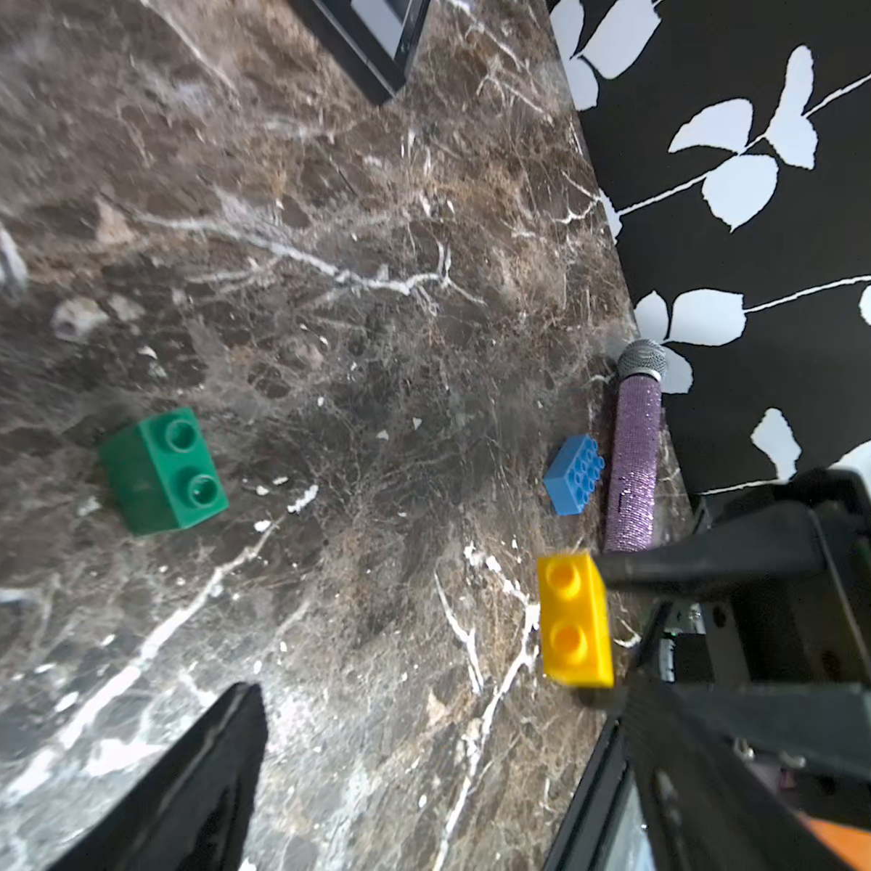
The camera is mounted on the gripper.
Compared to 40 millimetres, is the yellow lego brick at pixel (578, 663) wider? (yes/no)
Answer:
no
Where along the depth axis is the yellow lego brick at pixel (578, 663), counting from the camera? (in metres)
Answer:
0.138 metres, roughly.
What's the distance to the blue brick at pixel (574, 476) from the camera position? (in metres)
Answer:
Somewhere near 0.368 metres.
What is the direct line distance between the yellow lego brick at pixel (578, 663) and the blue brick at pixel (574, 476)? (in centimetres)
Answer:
Around 23.9 centimetres, point to point.
